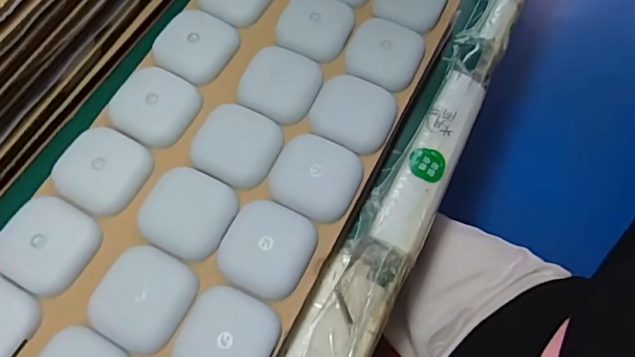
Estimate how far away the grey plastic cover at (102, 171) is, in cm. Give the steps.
Opposite edges: (126, 136), (75, 204)
Physical size ≈ 6.6 cm
Size in the image = √((126 - 75)² + (204 - 136)²) = 85 px
Focal length ≈ 500 px
Distance = focal length · physical size / size in the image = 500 · 6.6 / 85 = 38.8 cm
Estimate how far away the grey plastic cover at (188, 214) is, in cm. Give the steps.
Opposite edges: (207, 175), (165, 250)
Physical size ≈ 6.5 cm
Size in the image = √((207 - 165)² + (250 - 175)²) = 86 px
Distance = focal length · physical size / size in the image = 500 · 6.5 / 86 = 37.8 cm
